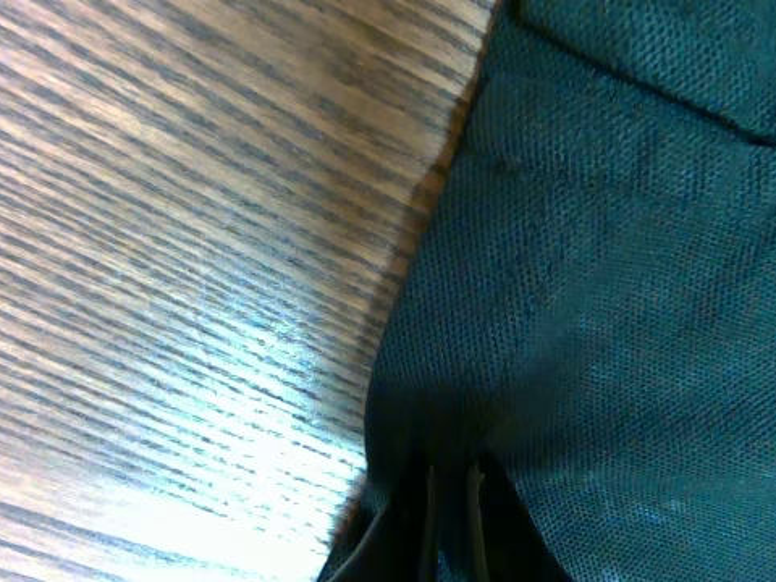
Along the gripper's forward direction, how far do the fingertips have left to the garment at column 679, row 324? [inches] 0.4 in.
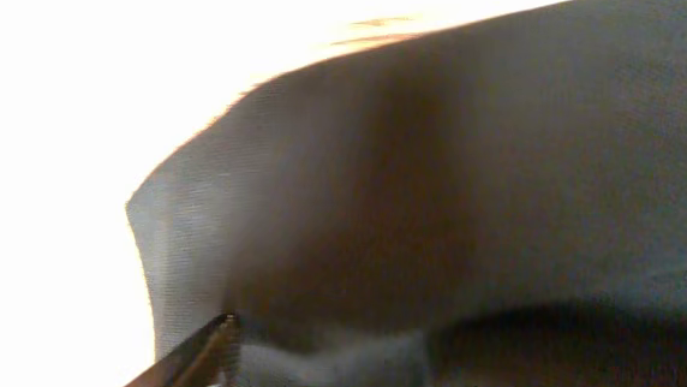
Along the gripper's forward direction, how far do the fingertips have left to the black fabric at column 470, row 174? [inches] 0.6 in.
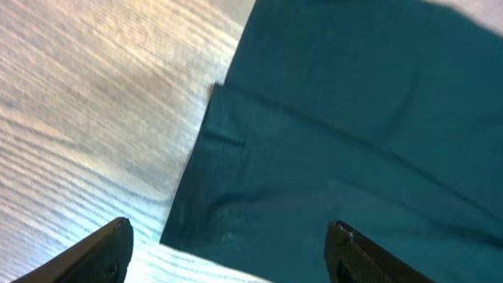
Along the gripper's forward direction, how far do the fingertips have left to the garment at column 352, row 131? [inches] 6.5 in.
